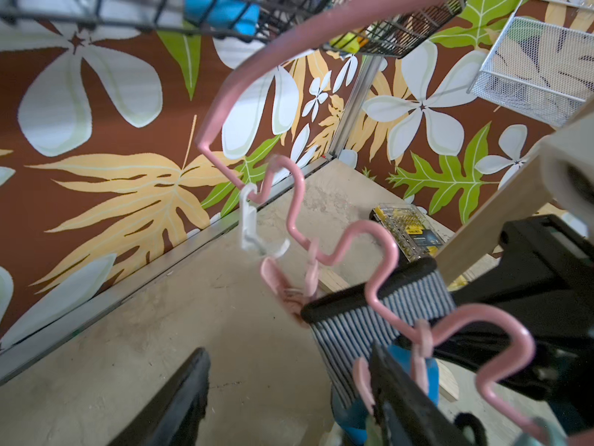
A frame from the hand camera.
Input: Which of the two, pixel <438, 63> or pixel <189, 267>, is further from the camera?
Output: pixel <438, 63>
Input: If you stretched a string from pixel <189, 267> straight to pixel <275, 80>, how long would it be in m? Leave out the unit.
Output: 0.270
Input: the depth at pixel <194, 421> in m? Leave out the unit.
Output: 0.082
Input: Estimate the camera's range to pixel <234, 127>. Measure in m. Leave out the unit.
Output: 0.335
